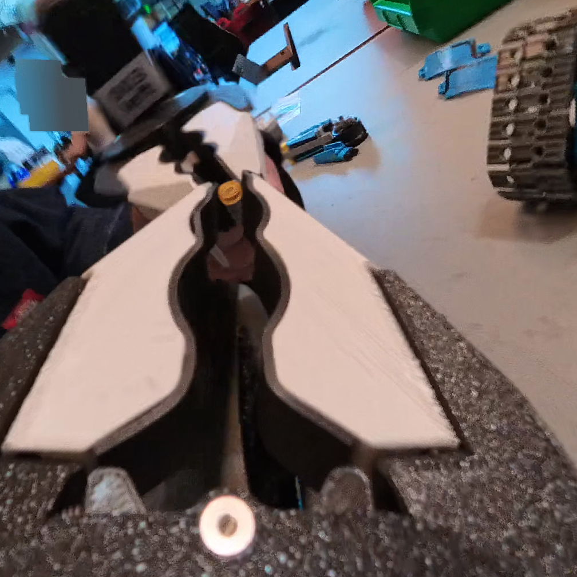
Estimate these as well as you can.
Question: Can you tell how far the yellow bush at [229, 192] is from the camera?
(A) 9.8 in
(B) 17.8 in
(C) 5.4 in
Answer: C

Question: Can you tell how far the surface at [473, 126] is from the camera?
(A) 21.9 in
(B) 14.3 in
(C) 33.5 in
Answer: B

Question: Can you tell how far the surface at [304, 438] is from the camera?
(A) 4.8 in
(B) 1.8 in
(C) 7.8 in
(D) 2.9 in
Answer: D

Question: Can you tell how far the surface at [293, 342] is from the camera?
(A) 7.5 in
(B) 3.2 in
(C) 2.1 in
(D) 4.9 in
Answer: B

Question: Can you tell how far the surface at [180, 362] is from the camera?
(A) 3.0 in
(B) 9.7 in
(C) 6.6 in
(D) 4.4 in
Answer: A

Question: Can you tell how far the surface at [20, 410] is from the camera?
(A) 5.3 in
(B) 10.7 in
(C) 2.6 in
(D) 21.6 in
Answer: C

